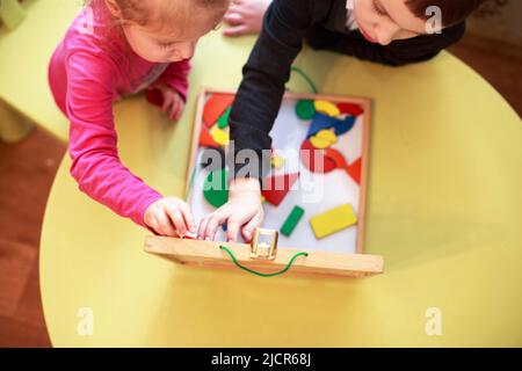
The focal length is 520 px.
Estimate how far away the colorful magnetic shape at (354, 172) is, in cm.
78.8
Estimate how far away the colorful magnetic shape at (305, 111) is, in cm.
81.7
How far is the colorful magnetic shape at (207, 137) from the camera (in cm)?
79.7
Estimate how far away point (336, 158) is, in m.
0.793
